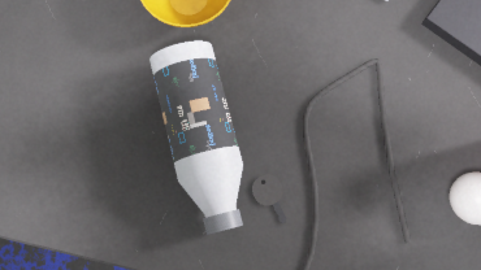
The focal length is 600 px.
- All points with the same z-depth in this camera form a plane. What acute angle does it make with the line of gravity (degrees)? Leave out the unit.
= 81
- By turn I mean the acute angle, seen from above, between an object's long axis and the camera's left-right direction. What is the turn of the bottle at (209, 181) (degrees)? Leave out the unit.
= 75
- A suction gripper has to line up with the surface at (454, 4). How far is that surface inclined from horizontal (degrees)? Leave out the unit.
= 0
